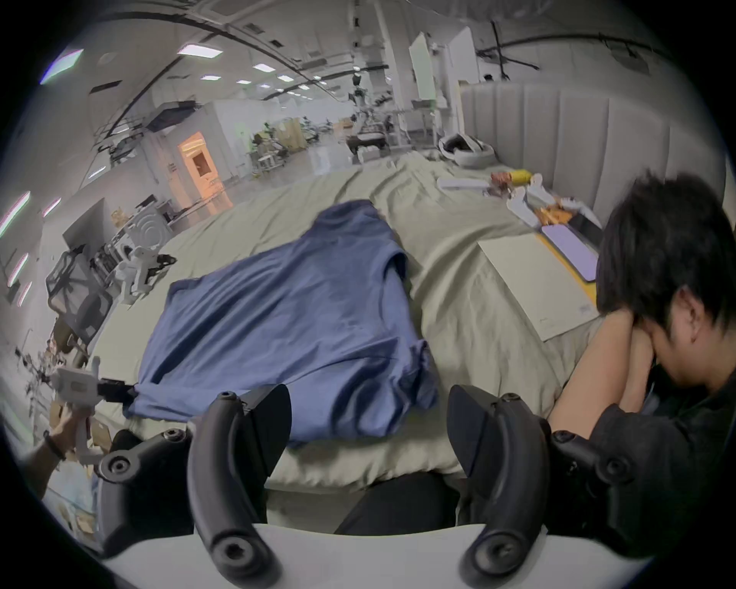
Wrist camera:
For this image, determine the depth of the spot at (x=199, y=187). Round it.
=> about 202 inches
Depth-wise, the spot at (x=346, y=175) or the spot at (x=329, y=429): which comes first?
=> the spot at (x=329, y=429)
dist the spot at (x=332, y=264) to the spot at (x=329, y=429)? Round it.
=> about 11 inches
